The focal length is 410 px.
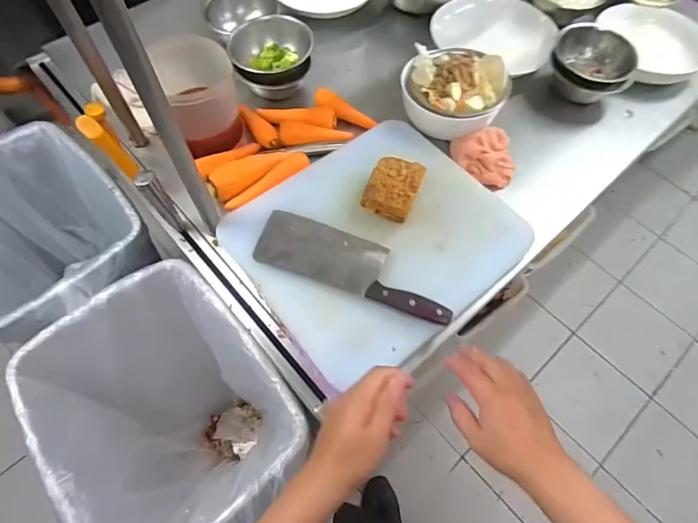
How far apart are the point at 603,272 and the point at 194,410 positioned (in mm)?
1439

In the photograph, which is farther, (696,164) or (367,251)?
(696,164)

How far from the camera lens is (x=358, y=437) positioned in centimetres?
37.1

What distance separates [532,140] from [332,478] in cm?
76.5

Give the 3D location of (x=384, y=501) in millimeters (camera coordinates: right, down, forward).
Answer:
(104, 704, 1183)

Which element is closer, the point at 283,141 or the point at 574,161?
the point at 283,141

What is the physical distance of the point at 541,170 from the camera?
84.6 cm

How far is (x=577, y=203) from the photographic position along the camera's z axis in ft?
2.437

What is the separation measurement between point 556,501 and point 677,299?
144.4cm

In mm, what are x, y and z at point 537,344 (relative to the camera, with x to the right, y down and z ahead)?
(646, 285, 1384)

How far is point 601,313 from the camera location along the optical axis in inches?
56.74

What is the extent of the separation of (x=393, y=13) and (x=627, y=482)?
4.808 ft

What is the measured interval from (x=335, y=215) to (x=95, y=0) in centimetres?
37.1

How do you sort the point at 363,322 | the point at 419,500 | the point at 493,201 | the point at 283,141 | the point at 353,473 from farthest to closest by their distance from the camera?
the point at 419,500 → the point at 283,141 → the point at 493,201 → the point at 363,322 → the point at 353,473

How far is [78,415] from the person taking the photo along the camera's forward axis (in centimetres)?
72.2

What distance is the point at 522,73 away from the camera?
832 millimetres

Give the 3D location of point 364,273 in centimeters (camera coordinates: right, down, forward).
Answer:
(2.3, 1.8, 59.0)

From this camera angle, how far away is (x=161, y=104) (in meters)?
0.445

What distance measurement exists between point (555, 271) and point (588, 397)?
444 millimetres

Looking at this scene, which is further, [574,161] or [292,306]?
[574,161]

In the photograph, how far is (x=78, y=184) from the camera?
3.586ft

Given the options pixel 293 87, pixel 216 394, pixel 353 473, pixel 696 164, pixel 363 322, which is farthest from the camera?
pixel 696 164

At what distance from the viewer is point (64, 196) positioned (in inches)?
43.69
